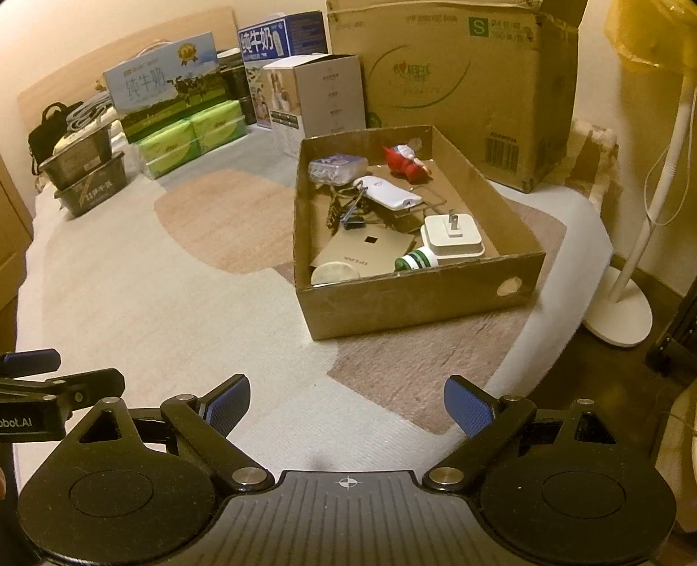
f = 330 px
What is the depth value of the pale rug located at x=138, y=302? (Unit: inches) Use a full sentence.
In this image, the depth of the pale rug located at x=138, y=302 is roughly 14.0 inches.
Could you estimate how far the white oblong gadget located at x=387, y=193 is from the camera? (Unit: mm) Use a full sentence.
In camera coordinates, the white oblong gadget located at x=387, y=193 has a depth of 384 millimetres.
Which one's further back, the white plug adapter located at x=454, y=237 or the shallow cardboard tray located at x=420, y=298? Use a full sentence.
Of the two, the white plug adapter located at x=454, y=237 and the shallow cardboard tray located at x=420, y=298, the farther is the white plug adapter.
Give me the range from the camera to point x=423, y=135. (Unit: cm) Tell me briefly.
The camera is separated from point x=423, y=135 by 49.3 centimetres.
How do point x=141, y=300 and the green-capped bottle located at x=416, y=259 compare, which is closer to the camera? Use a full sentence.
Of point x=141, y=300 and the green-capped bottle located at x=416, y=259, the camera is closer to the green-capped bottle located at x=416, y=259.
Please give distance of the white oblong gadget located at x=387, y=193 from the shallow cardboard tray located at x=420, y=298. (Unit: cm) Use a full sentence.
A string stretched from the white oblong gadget located at x=387, y=193 to the shallow cardboard tray located at x=420, y=298 would measure 16.7 centimetres.
